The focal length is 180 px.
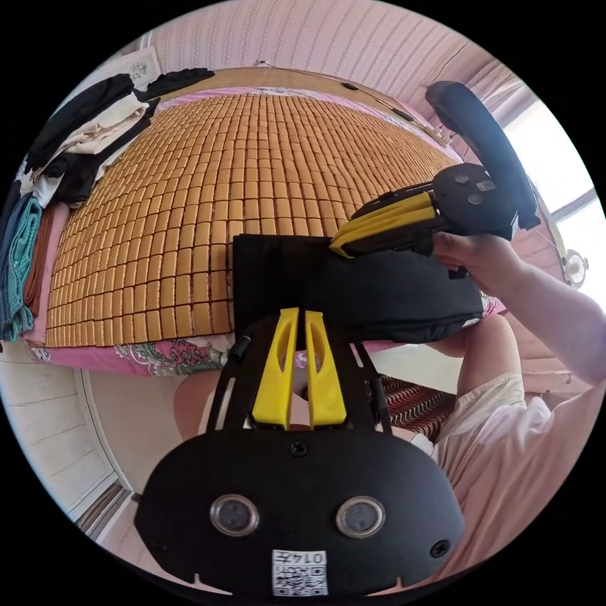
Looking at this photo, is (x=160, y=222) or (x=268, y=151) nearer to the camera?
(x=160, y=222)

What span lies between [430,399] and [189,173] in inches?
30.55

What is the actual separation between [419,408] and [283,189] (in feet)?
1.908

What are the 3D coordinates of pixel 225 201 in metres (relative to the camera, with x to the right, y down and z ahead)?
(-0.131, -0.177, 0.243)

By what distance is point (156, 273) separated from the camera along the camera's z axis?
0.664 feet

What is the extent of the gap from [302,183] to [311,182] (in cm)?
1.8

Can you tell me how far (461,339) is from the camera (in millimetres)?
490

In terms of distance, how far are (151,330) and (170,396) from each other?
691 mm

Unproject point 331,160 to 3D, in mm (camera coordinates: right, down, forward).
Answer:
(63, -351, 327)

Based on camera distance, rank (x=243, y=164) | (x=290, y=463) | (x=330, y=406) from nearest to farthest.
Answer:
1. (x=290, y=463)
2. (x=330, y=406)
3. (x=243, y=164)

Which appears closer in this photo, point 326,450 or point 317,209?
point 326,450

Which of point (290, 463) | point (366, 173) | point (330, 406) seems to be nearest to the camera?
point (290, 463)

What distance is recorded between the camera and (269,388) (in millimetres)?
70

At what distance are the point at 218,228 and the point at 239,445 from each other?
276mm

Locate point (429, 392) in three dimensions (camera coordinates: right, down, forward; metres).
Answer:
(0.372, 0.247, 0.418)

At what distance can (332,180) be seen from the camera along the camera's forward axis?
0.998 feet

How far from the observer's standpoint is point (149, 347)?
0.192m

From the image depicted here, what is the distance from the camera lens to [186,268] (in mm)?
214

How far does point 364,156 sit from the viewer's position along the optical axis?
365 mm

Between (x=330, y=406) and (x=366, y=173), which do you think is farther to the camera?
(x=366, y=173)

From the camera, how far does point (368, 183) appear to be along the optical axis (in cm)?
33.2

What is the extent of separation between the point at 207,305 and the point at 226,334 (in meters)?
0.046
